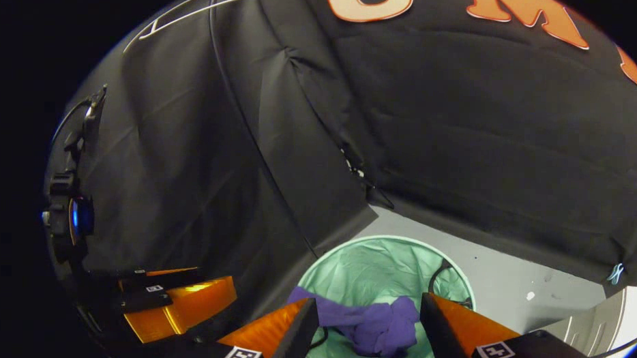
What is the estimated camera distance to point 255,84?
2.272 ft

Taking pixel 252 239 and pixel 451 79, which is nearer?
pixel 451 79

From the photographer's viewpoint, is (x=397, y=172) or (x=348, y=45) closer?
(x=348, y=45)

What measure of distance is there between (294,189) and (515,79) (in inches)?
35.14

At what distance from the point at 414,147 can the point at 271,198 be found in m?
0.600

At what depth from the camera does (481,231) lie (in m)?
0.735

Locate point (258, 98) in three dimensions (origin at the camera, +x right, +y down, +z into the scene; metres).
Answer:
(-0.224, -0.330, 0.720)

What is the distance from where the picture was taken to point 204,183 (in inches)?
28.92

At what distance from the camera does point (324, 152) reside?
887 millimetres

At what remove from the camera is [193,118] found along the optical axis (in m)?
0.641

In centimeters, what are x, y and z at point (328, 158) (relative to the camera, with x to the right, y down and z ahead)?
(3.9, -9.7, 90.4)

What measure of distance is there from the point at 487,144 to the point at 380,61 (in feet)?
1.415

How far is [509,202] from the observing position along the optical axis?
0.562m

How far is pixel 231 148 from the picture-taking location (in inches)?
29.75

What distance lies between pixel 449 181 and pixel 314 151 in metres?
0.537

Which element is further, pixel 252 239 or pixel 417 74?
pixel 252 239

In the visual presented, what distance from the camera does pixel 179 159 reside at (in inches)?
25.96

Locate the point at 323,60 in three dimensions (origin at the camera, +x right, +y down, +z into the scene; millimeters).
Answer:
(-7, -469, 655)

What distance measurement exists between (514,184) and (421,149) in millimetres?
366

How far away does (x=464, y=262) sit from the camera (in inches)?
28.44

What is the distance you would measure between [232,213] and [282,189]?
0.760 feet
